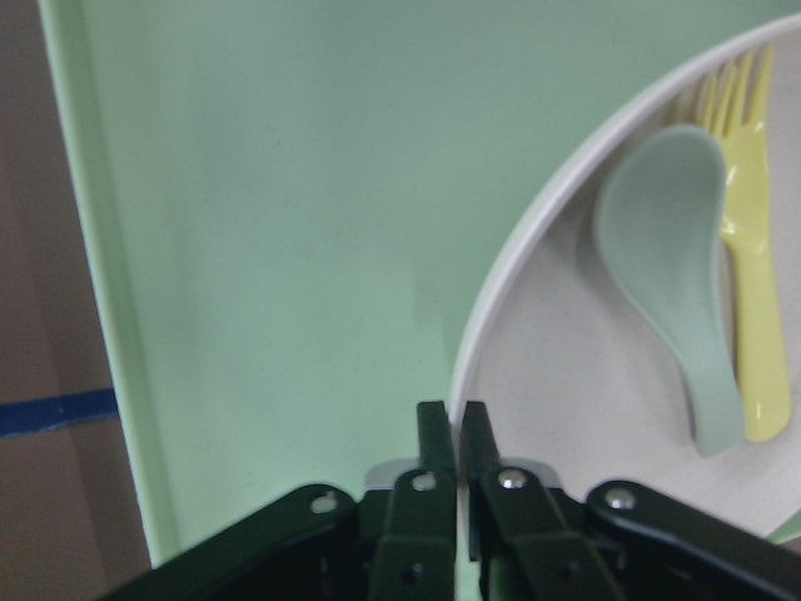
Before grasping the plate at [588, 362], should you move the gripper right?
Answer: yep
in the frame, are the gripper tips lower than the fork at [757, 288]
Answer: Yep.
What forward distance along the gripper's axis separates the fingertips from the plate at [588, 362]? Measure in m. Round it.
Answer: Close to 0.03 meters.
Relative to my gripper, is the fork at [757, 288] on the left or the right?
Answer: Right, that's it.
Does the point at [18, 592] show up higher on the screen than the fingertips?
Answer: Nope.
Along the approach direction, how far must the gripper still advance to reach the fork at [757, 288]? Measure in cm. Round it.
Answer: It's 3 centimeters.
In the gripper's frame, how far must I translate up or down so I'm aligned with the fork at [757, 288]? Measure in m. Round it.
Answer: You'd move 0.04 meters up.
